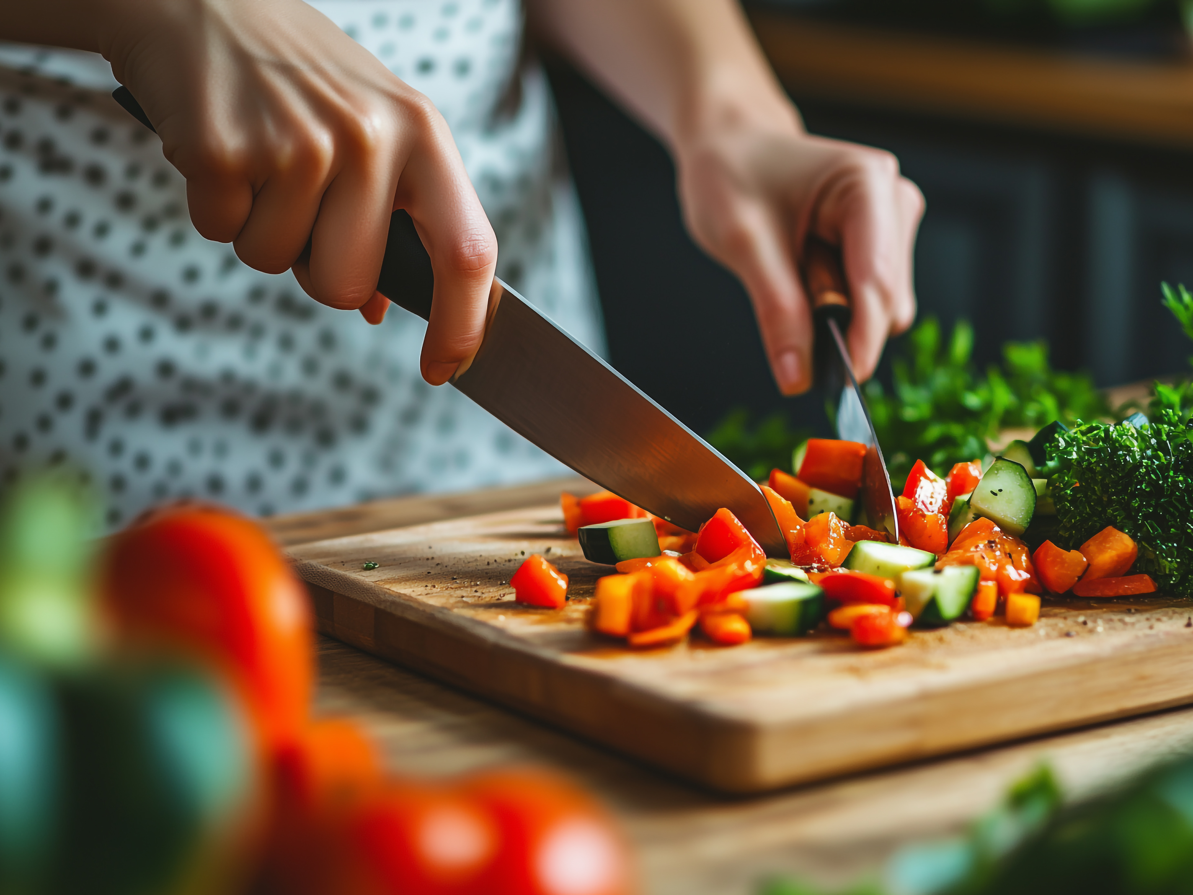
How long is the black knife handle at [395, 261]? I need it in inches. 5.5 in
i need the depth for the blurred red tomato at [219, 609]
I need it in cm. 50.1 cm
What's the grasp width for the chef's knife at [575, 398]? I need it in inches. 1.6 in
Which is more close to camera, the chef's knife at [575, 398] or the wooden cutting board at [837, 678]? the wooden cutting board
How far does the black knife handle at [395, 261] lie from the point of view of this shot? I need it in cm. 73.3 cm
